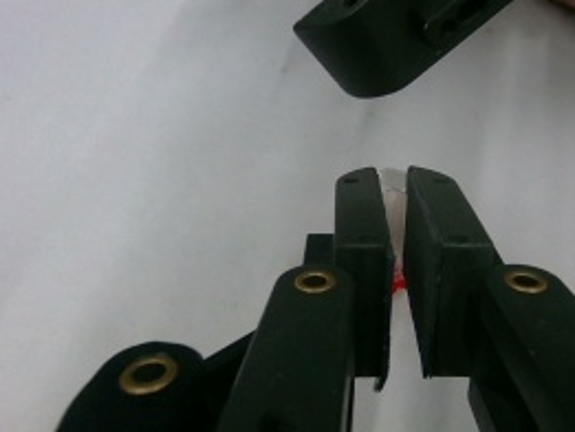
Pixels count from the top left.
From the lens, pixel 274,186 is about 15.0 centimetres away.
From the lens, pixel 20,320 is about 13.9 centimetres away.
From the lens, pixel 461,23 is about 8.3 centimetres away.
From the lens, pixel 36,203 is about 15.8 centimetres away.
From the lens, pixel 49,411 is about 12.6 centimetres away.
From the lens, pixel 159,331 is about 13.2 centimetres away.
